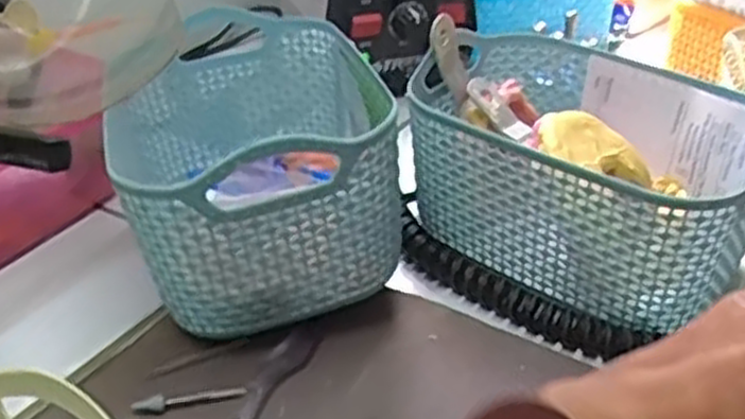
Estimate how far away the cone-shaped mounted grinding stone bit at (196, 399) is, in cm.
32.9
